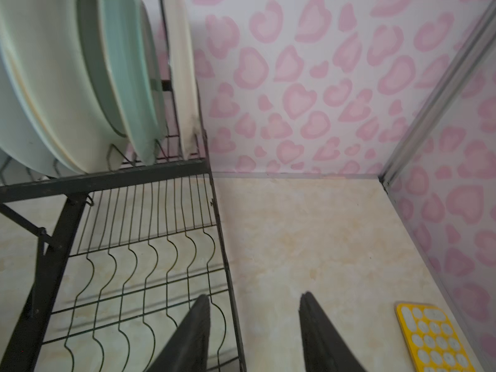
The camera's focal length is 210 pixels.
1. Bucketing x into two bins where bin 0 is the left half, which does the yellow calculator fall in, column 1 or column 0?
Column 1
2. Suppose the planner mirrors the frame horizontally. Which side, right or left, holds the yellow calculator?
Left
